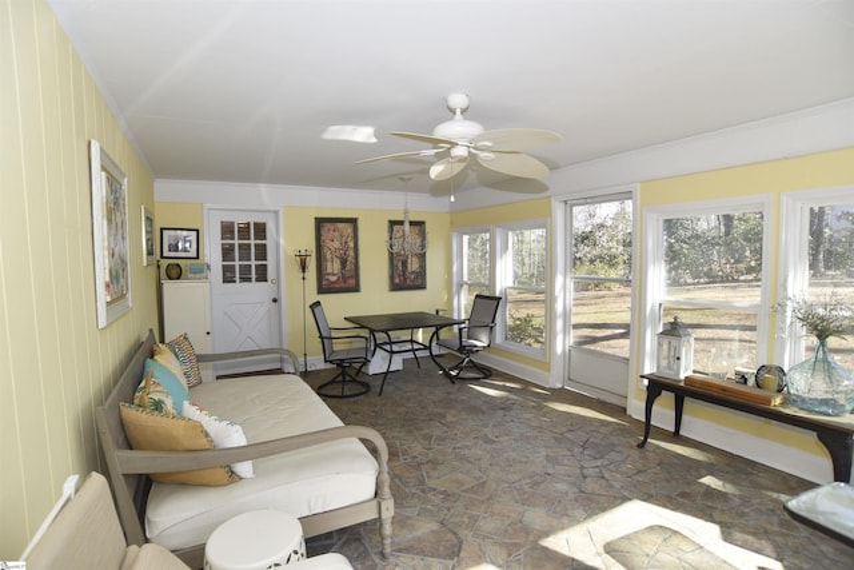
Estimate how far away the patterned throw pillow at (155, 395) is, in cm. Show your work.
Opposite edges: (147, 372), (176, 415)
Actual size ≈ 24.6 cm
Size in pixels = √((176 − 147)² + (415 − 372)²) = 52 px
Focal length ≈ 450 px
Distance = focal length × actual size ÷ size in pixels = 450 × 24.6 ÷ 52 = 212.9 cm
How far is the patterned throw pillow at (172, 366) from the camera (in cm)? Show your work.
Opposite edges: (153, 353), (188, 385)
Actual size ≈ 32.9 cm
Size in pixels = √((188 − 153)² + (385 − 353)²) = 47 px
Distance = focal length × actual size ÷ size in pixels = 450 × 32.9 ÷ 47 = 315.0 cm
